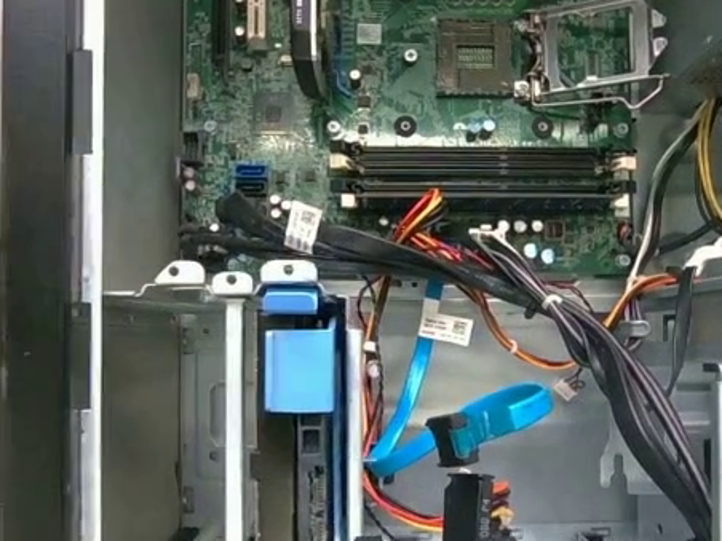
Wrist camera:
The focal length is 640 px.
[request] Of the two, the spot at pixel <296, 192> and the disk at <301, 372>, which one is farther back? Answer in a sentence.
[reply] Between the disk at <301, 372> and the spot at pixel <296, 192>, the one that lies farther from the camera is the spot at pixel <296, 192>.
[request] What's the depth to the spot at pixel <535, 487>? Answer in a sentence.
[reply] Relative to the camera, the spot at pixel <535, 487> sits at a depth of 34.6 centimeters.
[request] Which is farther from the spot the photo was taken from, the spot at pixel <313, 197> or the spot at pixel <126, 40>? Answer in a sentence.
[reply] Between the spot at pixel <313, 197> and the spot at pixel <126, 40>, the greater distance from the camera belongs to the spot at pixel <313, 197>.
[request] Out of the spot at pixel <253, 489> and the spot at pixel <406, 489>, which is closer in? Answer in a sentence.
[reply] Of the spot at pixel <253, 489> and the spot at pixel <406, 489>, nearest the camera position is the spot at pixel <253, 489>.
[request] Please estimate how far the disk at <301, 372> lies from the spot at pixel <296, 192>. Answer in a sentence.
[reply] Between the disk at <301, 372> and the spot at pixel <296, 192>, the distance is 16.8 centimeters.
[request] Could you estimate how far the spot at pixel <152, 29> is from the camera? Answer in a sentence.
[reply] From the viewpoint of this photo, the spot at pixel <152, 29> is 30.6 centimeters away.
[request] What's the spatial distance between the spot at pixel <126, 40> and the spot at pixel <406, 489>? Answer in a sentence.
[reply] The 3D distance between the spot at pixel <126, 40> and the spot at pixel <406, 489> comes to 25.9 centimeters.
